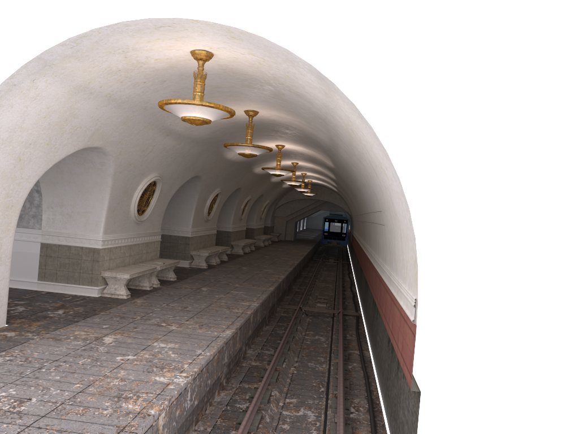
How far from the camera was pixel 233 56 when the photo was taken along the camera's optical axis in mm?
6578

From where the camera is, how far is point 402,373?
6550mm

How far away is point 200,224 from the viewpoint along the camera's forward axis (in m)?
17.0

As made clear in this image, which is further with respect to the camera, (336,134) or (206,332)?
(336,134)

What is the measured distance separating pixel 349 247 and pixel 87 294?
114 feet

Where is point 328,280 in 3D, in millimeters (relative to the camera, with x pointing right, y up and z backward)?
(1948, -3125, -24854)

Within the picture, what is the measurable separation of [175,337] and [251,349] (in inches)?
144

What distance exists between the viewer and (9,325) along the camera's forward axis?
7406 mm

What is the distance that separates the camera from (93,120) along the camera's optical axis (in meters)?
7.74

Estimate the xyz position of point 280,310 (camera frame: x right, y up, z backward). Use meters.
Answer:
(-0.29, -2.89, -15.50)

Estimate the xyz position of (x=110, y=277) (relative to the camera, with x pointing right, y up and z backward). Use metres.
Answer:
(-3.61, -1.23, -10.12)

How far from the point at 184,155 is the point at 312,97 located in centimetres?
598

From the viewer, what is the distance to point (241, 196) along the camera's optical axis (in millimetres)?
21772

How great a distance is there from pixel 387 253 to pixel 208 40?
15.2 ft

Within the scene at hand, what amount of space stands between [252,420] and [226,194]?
12763 mm

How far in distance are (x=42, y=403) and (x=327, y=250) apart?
3866 centimetres

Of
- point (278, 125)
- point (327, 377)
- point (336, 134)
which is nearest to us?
point (336, 134)

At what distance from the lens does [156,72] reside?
724 cm

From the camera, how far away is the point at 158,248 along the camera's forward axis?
13.2 meters

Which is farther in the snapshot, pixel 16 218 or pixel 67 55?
pixel 16 218

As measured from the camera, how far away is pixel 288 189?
3201 centimetres

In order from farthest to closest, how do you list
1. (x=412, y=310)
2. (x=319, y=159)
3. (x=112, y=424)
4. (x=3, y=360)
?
(x=319, y=159), (x=3, y=360), (x=412, y=310), (x=112, y=424)

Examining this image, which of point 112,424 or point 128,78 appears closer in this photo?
point 112,424
